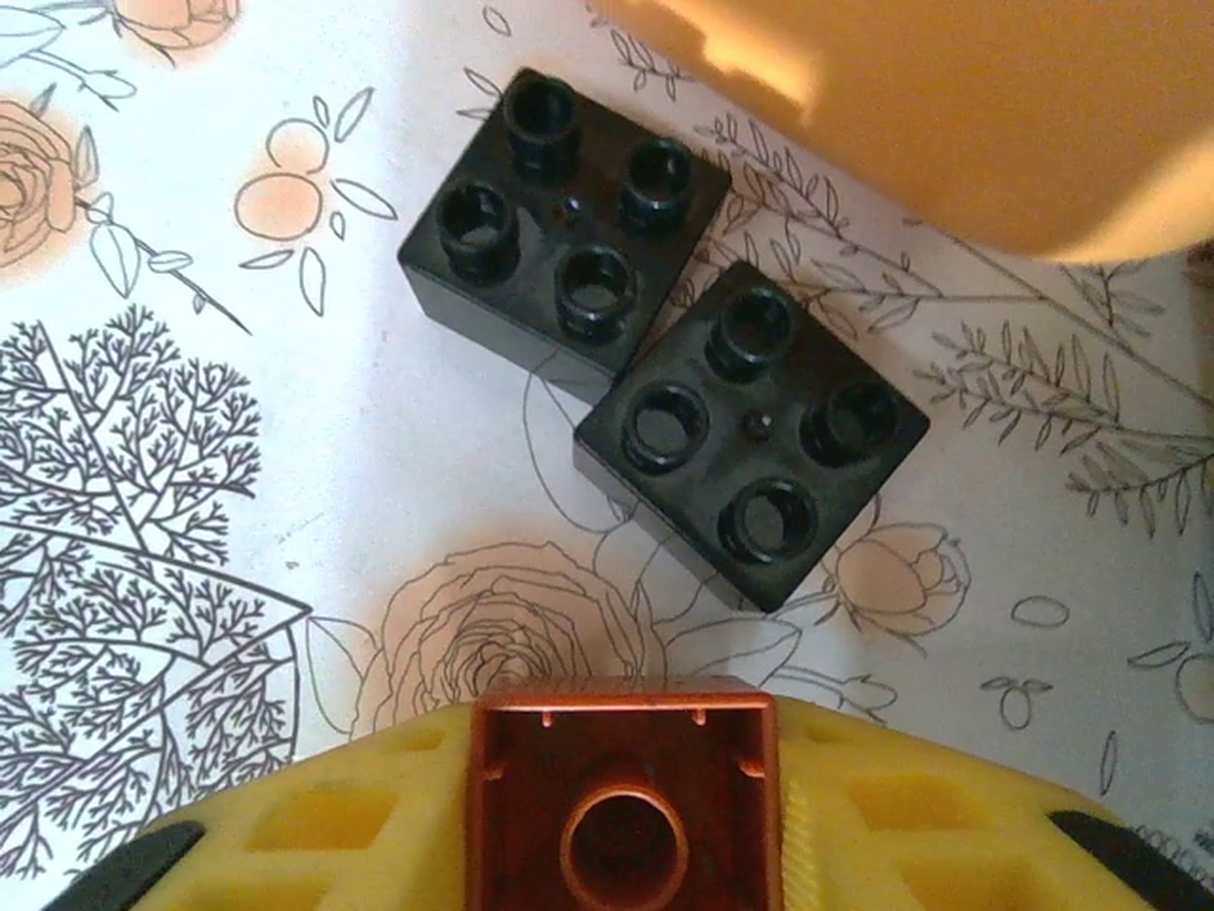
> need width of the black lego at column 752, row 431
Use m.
I'd estimate 0.03 meters.
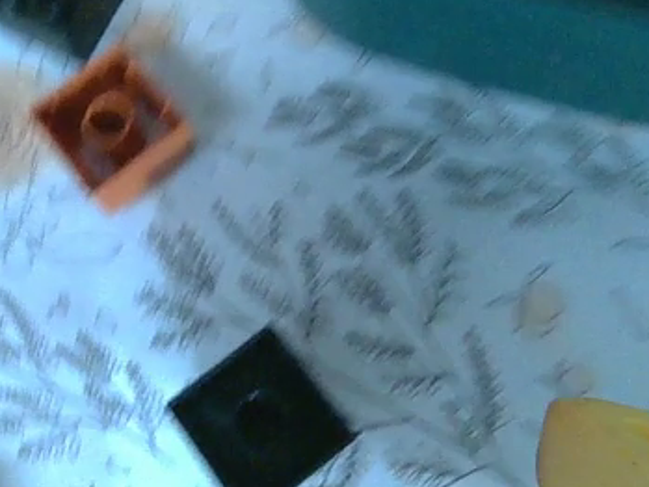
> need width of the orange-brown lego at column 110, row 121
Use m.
I'd estimate 0.03 meters.
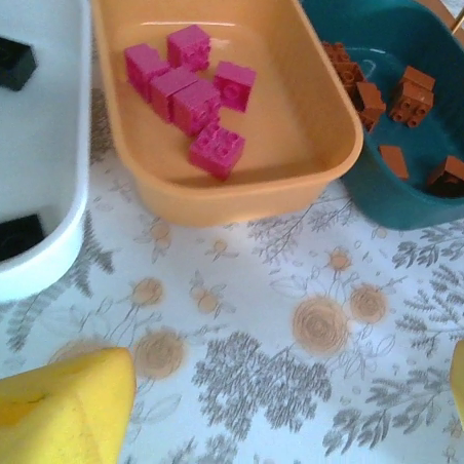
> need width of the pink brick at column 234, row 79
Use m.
I'd estimate 0.03 meters.
